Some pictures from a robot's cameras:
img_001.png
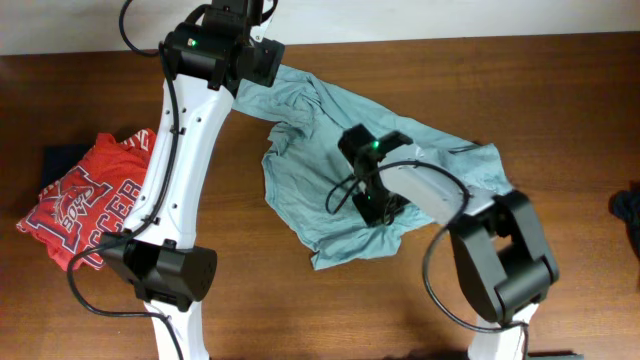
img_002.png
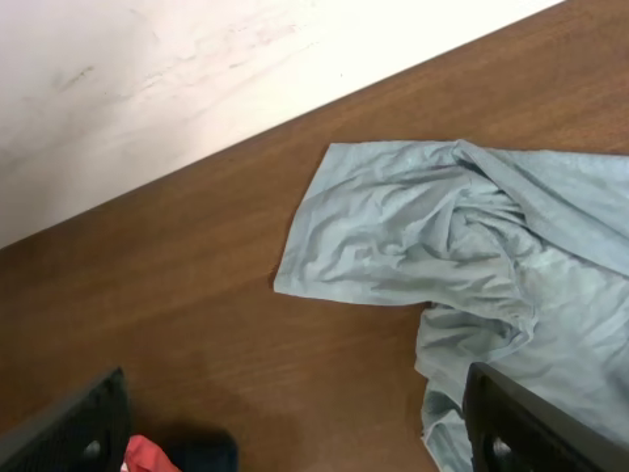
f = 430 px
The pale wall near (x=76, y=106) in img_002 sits 0.33 metres from the camera.
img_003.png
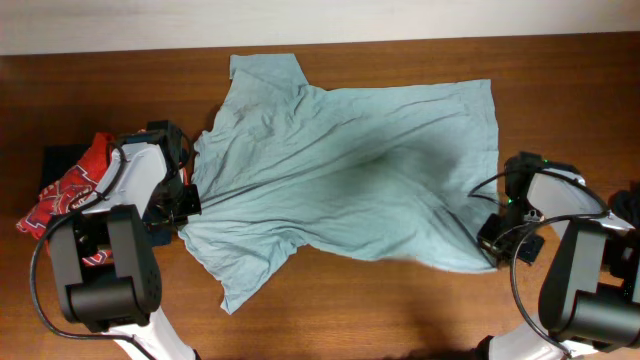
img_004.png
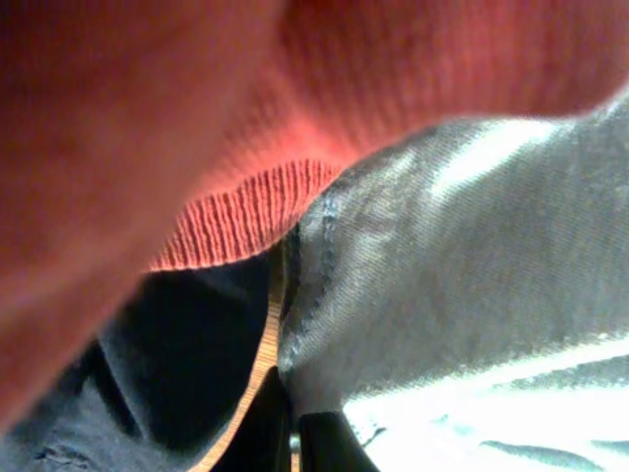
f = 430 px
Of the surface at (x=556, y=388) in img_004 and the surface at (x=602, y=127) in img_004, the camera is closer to the surface at (x=602, y=127) in img_004.
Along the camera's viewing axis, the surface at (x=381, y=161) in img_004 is 0.08 metres out.
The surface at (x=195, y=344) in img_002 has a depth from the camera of 0.42 metres.
